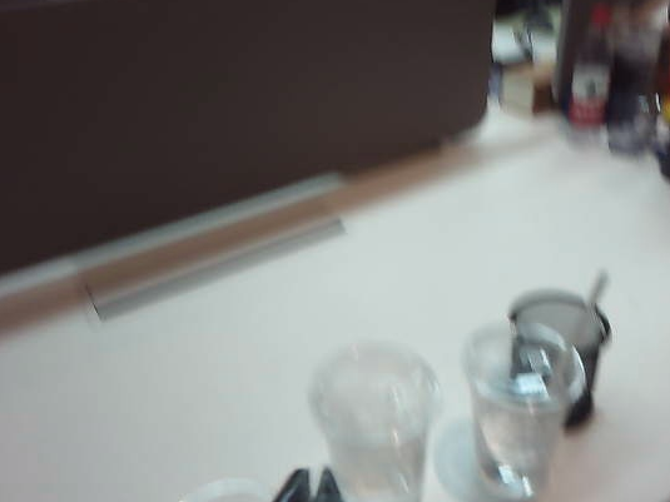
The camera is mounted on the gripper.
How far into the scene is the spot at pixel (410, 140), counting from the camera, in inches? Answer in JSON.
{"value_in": 42.2}
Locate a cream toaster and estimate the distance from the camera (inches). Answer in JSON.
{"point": null, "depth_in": null}
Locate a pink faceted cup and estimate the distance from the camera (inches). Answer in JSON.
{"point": null, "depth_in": null}
